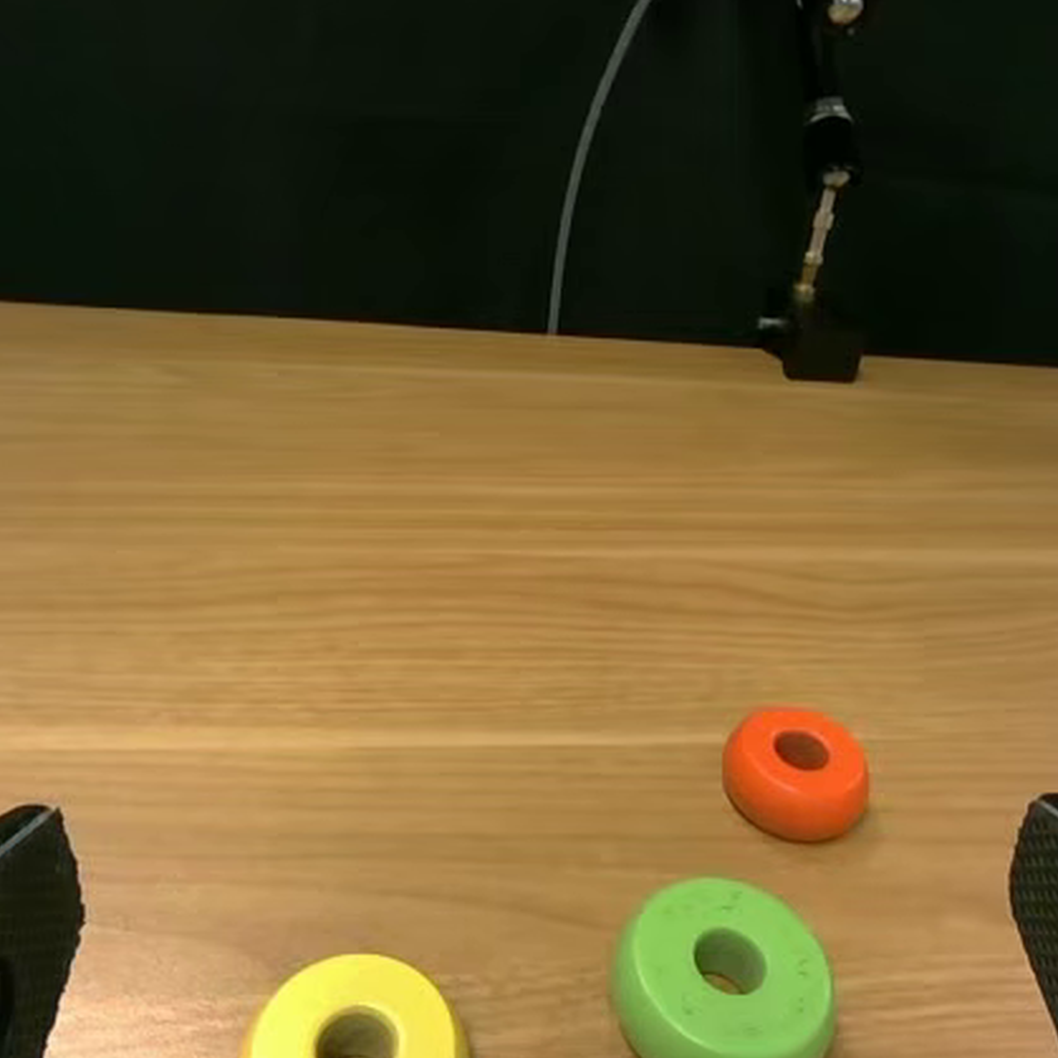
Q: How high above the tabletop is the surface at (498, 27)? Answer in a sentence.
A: Its height is 0.167 metres.
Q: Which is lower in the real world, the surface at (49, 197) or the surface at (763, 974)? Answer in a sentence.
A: The surface at (763, 974) is lower.
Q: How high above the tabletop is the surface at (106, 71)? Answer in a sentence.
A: It's 0.121 metres up.
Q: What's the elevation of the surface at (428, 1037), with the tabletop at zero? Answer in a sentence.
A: It's 0.021 metres up.
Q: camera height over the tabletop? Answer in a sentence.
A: The camera is at 0.223 metres.
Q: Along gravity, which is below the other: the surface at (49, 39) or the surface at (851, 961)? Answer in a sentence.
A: It's the surface at (851, 961).
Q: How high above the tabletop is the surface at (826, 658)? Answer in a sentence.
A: Its height is 0.000 metres.
